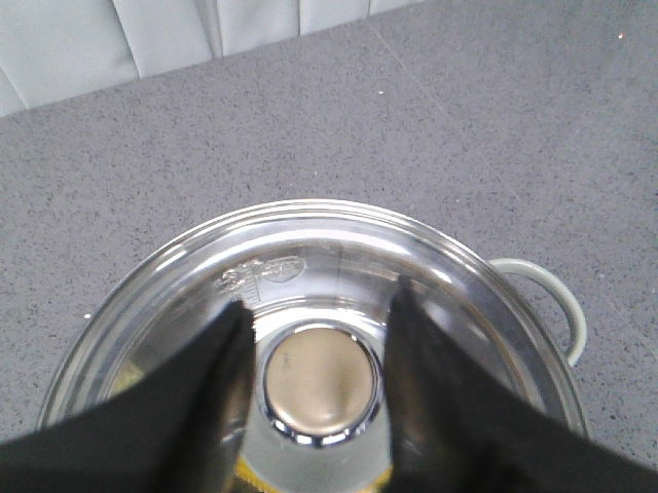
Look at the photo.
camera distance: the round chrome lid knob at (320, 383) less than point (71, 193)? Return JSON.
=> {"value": true}
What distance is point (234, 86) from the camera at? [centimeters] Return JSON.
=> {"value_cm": 55}
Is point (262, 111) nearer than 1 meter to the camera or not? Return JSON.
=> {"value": true}
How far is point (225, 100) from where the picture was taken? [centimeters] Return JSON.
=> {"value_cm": 54}
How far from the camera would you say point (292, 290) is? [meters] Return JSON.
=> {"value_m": 0.31}
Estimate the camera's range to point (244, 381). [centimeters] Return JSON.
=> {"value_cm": 11}
